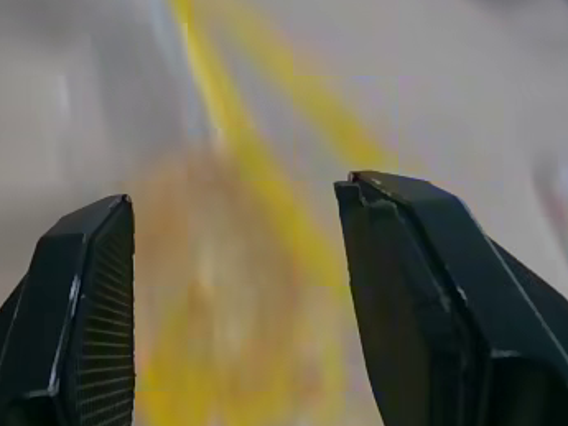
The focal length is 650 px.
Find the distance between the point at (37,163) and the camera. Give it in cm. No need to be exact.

roughly 25 cm

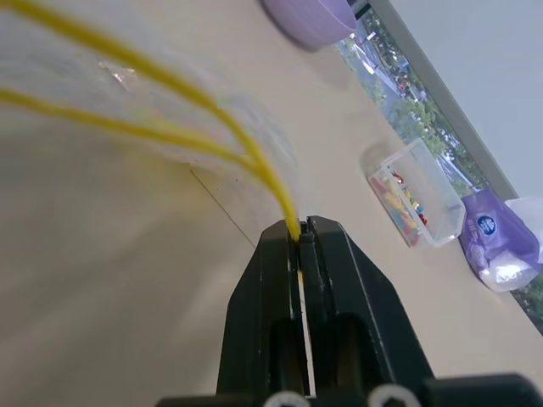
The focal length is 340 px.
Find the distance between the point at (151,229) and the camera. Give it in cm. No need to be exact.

roughly 14 cm

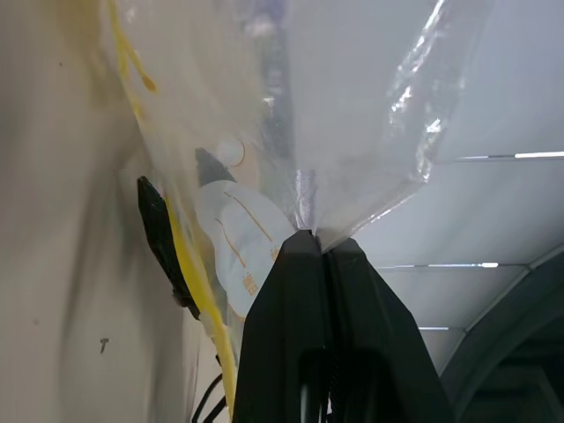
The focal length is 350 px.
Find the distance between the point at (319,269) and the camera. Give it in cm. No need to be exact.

roughly 7 cm

